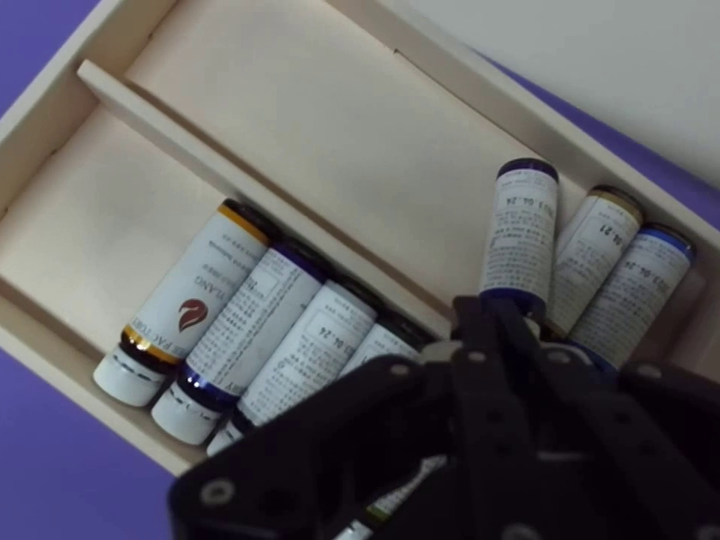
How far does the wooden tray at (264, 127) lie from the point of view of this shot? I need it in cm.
around 22.3 cm
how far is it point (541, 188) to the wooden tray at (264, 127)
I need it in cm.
around 11.1 cm
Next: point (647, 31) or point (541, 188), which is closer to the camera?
point (541, 188)
